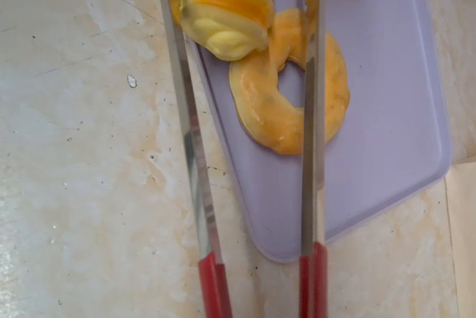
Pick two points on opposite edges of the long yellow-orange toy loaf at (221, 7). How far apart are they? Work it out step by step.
Physical span ≈ 5.6 cm
Opposite edges: (180, 7), (273, 7)
Apparent span = 273 - 180 = 93 px
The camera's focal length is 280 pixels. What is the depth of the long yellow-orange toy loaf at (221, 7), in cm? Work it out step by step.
Depth = focal length × physical span / apparent span = 280 × 5.6 / 93 = 16.9 cm
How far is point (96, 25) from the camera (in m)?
0.18
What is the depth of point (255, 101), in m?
0.20
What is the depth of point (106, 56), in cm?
18.6
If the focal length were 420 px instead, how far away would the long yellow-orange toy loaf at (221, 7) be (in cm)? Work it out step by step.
Depth = focal length × physical span / apparent span = 420 × 5.6 / 93 = 25.3 cm
